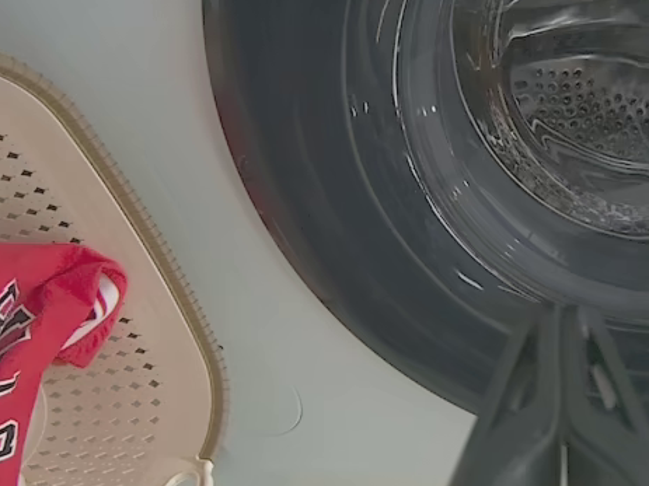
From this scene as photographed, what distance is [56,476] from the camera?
484 millimetres

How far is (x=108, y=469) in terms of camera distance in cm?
47.4

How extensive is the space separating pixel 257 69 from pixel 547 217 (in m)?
0.188

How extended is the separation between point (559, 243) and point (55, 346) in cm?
29.2

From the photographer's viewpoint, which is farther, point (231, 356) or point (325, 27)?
point (231, 356)

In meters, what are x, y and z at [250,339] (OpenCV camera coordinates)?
(-0.046, 0.066, 0.497)

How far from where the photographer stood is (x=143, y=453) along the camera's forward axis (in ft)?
1.551

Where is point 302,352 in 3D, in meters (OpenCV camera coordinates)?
(-0.013, 0.075, 0.490)

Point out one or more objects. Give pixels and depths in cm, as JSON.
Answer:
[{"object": "basket", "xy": [170, 371], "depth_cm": 46.8}, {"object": "door", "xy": [295, 133], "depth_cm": 37.1}]

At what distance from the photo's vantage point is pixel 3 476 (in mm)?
428

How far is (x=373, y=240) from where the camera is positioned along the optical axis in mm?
399

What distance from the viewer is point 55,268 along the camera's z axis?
0.429 metres

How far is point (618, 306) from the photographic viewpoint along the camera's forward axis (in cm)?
39.8

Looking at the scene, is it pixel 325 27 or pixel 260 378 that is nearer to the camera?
pixel 325 27

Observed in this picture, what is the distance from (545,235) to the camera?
0.414m

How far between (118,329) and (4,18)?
0.595 ft
